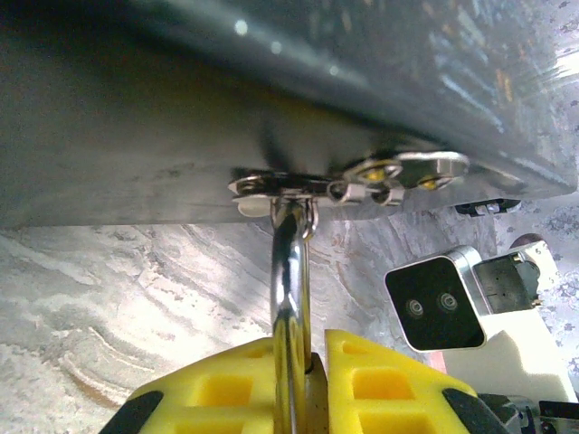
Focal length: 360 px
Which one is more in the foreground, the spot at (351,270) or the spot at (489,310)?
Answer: the spot at (489,310)
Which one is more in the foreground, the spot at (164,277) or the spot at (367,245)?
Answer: the spot at (164,277)
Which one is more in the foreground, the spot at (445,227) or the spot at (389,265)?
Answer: the spot at (389,265)
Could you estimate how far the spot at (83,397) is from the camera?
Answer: 92 mm
